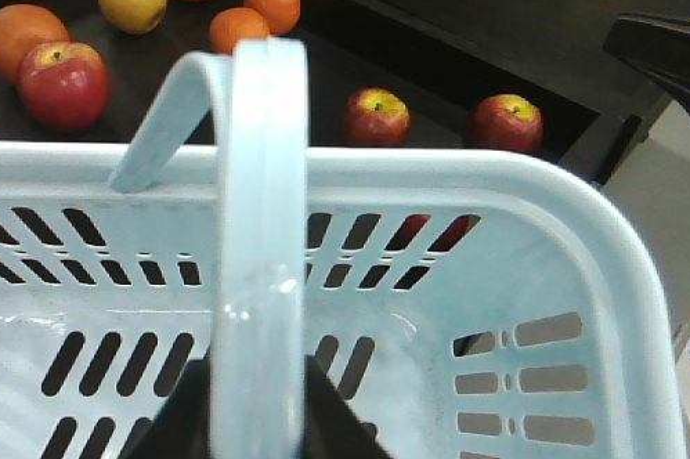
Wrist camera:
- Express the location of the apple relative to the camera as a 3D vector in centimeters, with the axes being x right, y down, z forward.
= (-18.9, -16.0, 68.1)
